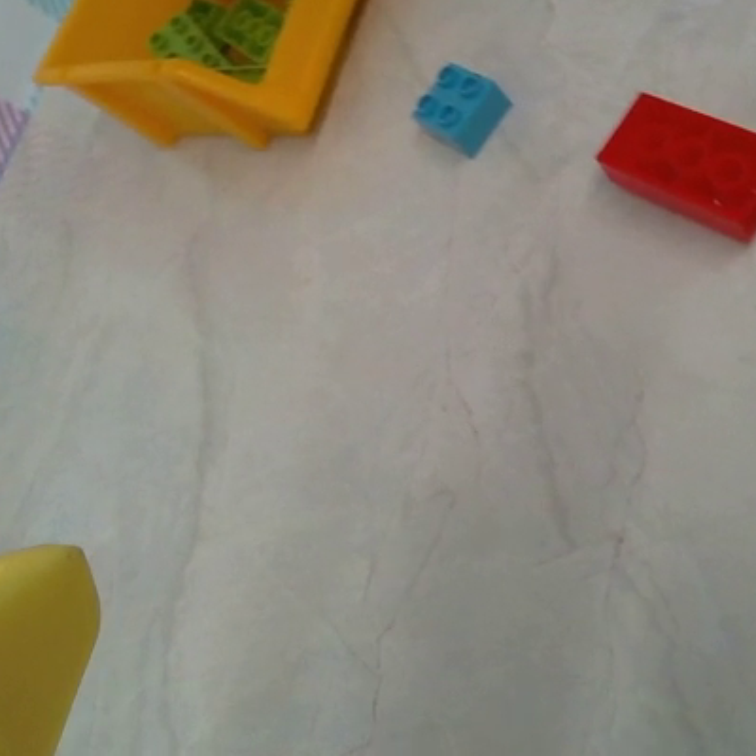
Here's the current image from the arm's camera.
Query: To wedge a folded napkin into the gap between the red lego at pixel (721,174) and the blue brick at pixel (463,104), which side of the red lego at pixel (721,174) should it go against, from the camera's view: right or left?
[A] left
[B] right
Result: A
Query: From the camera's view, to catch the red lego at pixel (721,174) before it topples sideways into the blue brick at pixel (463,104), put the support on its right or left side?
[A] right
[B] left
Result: B
